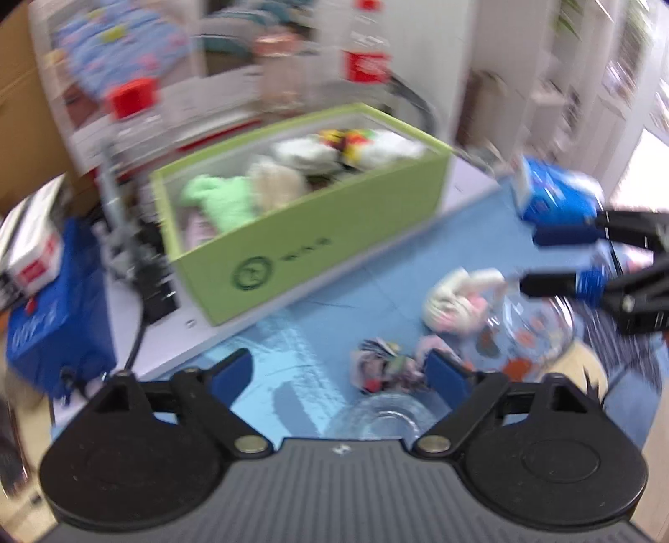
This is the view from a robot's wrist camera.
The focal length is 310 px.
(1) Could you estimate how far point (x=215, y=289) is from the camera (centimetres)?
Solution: 23.0
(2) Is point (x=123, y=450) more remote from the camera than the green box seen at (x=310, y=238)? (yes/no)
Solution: no
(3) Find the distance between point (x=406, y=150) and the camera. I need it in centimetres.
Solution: 27.0
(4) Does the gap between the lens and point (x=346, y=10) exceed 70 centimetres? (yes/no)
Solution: no
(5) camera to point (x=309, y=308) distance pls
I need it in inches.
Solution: 11.4
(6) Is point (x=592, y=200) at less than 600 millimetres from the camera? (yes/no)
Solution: yes
